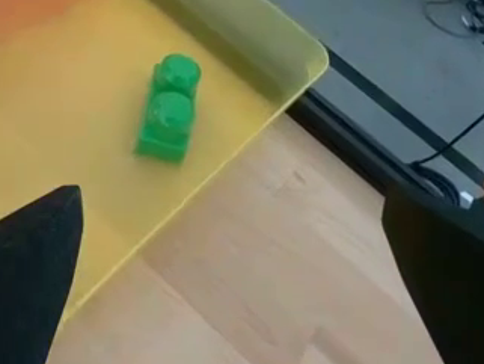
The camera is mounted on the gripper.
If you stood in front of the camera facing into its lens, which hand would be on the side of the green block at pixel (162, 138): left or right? right
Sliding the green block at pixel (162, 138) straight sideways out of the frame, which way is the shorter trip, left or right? left
